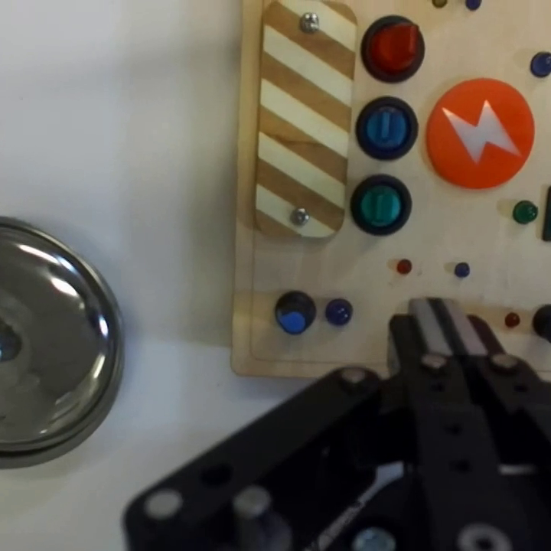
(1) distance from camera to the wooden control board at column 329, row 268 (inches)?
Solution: 8.5 inches, roughly.
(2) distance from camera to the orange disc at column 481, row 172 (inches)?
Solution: 8.2 inches, roughly.
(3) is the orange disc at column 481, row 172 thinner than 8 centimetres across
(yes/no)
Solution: yes
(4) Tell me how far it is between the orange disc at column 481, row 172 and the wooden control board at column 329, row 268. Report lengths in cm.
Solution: roughly 6.7 centimetres
